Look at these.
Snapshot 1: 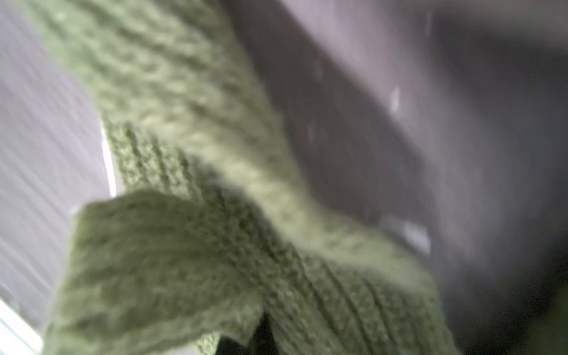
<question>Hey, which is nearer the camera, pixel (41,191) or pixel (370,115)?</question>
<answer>Pixel (370,115) is closer.</answer>
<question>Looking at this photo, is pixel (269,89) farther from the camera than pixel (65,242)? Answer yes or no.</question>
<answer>No</answer>
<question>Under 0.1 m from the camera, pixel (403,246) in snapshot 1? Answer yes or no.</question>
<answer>Yes</answer>
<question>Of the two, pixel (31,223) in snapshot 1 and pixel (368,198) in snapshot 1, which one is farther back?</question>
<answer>Pixel (31,223) in snapshot 1.</answer>
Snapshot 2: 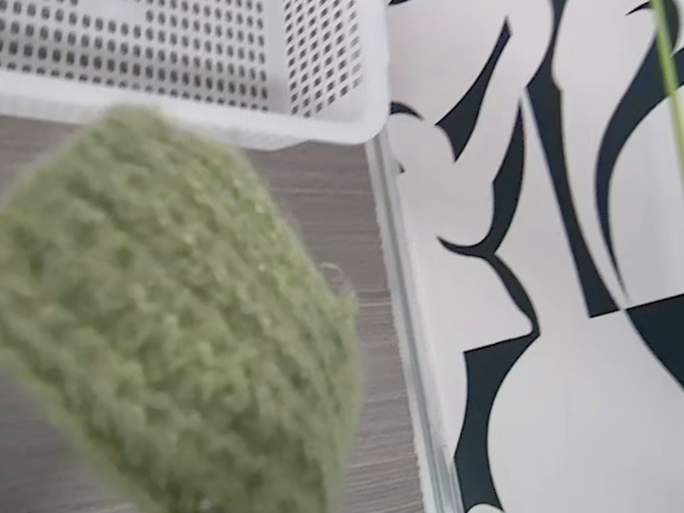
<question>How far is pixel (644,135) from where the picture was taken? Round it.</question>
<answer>Maybe 0.39 m.</answer>
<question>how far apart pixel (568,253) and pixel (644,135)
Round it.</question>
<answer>The distance is about 0.09 m.</answer>
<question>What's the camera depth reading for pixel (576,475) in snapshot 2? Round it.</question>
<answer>Roughly 0.46 m from the viewpoint.</answer>
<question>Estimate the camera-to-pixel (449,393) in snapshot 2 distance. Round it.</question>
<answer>About 0.53 m from the camera.</answer>
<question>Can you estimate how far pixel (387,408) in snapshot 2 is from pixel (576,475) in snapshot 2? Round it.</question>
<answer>Somewhere around 0.13 m.</answer>
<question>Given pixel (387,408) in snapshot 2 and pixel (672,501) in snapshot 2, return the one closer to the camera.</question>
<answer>Pixel (672,501) in snapshot 2 is nearer.</answer>
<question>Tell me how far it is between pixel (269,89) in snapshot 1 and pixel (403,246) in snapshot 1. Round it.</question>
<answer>Estimated: 0.06 m.</answer>
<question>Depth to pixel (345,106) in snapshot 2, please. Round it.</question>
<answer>Roughly 0.45 m.</answer>
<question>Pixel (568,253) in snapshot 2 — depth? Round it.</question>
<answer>Around 0.45 m.</answer>
